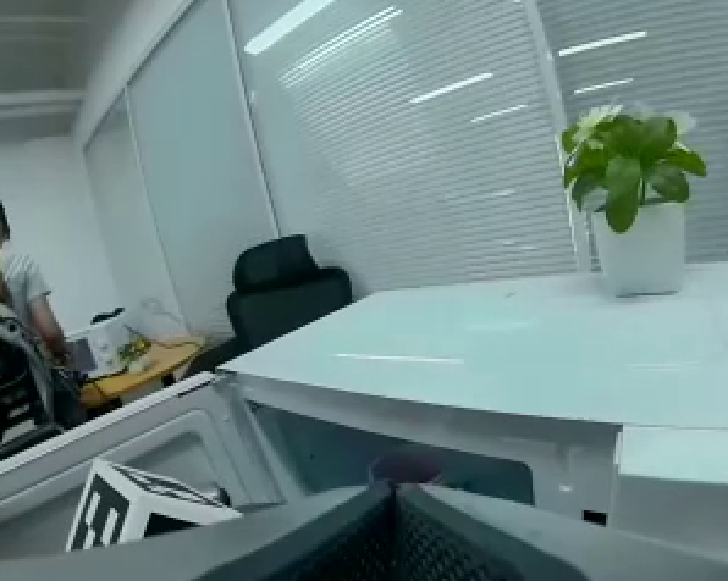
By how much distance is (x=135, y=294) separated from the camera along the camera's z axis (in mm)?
2699

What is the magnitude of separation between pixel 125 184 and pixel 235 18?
1.530 metres

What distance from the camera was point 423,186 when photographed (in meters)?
1.103

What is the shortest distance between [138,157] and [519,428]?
264.3 centimetres

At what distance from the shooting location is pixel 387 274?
1.271 m

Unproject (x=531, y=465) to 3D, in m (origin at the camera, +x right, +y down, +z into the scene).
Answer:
(0.081, 0.086, 0.158)

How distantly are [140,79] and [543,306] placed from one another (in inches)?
101.70

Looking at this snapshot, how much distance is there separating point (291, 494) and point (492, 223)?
88.3 cm

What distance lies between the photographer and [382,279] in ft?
4.230

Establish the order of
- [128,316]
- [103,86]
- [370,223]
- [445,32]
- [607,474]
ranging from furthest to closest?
[128,316], [103,86], [370,223], [445,32], [607,474]

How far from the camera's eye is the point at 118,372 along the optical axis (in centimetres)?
169.9

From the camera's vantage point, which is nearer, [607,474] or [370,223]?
[607,474]

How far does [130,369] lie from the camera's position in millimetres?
1641

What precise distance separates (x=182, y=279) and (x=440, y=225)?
172.6cm

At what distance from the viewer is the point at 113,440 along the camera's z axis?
28.4 centimetres

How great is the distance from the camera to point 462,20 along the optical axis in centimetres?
88.6

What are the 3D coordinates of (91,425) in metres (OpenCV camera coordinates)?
(-0.250, 0.122, 0.285)

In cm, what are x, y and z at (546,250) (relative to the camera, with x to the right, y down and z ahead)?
(50.2, -11.3, 94.0)

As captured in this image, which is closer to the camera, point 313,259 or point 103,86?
point 313,259

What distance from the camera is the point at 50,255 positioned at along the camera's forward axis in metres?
2.617

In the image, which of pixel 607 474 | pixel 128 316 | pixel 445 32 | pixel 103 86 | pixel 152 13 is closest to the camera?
pixel 607 474

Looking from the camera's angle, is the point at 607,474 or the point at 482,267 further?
the point at 482,267

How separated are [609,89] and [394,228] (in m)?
0.749
